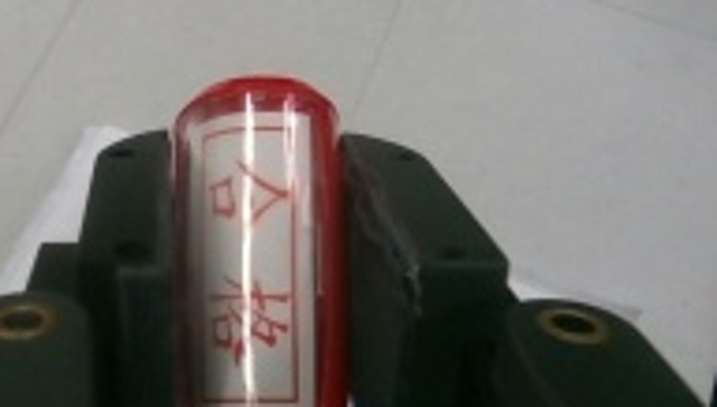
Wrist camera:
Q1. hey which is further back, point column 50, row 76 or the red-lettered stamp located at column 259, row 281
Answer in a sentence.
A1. That's point column 50, row 76.

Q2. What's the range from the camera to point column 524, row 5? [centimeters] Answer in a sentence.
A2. That's 26.8 cm.

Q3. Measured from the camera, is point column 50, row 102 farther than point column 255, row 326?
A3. Yes.

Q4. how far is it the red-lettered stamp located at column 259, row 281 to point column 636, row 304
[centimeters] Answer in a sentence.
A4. It's about 14.9 cm.

